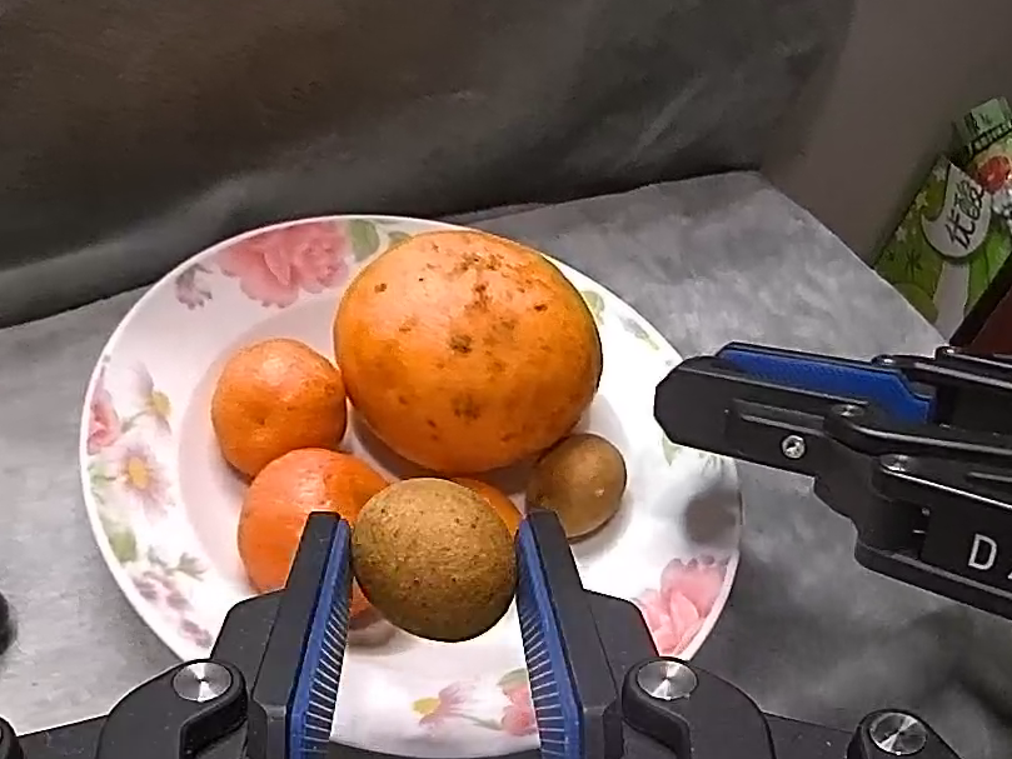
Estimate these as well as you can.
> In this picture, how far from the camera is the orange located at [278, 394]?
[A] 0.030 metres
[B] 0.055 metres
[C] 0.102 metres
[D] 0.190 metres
[D]
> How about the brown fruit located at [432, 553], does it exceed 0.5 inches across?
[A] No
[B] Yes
[B]
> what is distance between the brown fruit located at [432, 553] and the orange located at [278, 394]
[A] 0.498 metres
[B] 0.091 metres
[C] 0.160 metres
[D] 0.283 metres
[B]
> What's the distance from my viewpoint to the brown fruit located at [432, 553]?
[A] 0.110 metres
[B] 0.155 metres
[A]
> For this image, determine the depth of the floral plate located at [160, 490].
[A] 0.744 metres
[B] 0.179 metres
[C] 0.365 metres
[B]
